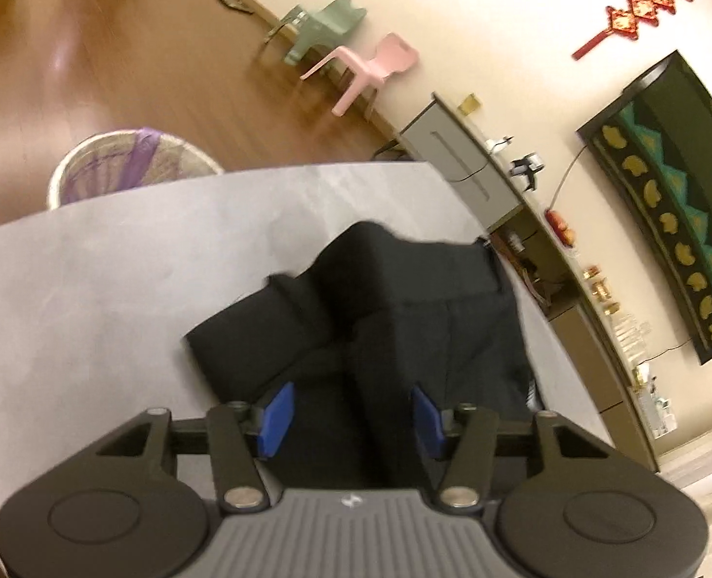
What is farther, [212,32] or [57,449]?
[212,32]

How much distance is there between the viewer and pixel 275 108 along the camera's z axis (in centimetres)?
139.2

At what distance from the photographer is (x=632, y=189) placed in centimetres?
130.4

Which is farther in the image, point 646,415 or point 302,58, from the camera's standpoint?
point 302,58

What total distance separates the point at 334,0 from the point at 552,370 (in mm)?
2426

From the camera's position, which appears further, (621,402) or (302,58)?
(302,58)

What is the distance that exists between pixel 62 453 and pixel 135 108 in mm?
1145

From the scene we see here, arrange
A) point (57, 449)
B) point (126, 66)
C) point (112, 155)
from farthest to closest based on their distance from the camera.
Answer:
point (126, 66), point (112, 155), point (57, 449)

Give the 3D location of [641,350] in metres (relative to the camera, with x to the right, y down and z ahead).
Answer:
(1.443, 0.287, 1.403)

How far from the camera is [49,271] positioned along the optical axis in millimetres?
126

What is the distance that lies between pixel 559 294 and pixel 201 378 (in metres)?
1.761

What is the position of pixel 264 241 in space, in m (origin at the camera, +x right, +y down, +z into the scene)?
(-0.060, -0.032, 0.236)

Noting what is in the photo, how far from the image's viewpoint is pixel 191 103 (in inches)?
41.63

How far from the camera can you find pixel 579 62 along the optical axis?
1.303 meters

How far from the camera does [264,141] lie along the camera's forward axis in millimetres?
1203

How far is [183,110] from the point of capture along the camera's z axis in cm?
100.9

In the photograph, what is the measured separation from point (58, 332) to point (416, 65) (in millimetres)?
2120

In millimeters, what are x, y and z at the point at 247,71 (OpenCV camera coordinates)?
(-504, -1026, 1433)

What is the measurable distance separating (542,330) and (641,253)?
4.846 ft

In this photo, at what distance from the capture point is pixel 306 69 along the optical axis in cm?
187.3

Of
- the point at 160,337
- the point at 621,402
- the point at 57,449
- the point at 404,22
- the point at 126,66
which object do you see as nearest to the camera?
the point at 57,449

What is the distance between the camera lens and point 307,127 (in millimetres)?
1469

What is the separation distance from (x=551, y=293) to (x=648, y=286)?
0.586 meters
